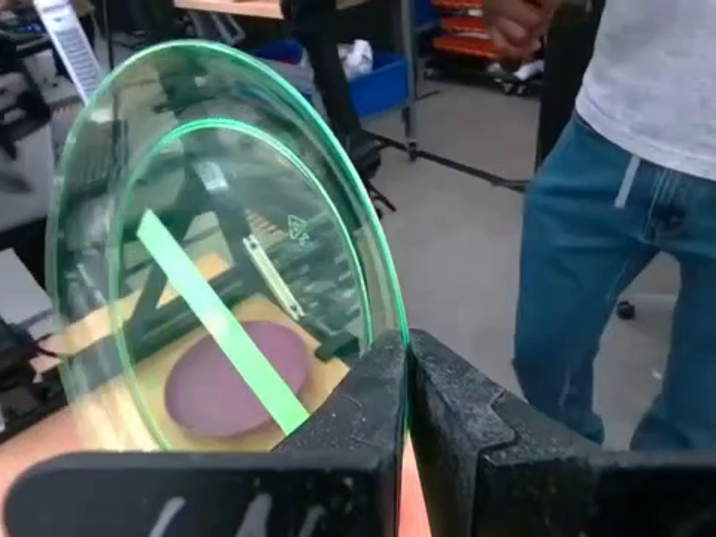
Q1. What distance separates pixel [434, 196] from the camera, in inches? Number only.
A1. 115.5

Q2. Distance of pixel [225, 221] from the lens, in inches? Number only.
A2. 6.2

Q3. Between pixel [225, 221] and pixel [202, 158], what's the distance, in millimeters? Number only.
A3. 21

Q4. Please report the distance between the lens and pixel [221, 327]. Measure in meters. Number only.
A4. 0.158

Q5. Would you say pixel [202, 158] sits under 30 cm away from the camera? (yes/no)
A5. yes

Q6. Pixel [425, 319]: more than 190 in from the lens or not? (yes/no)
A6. no

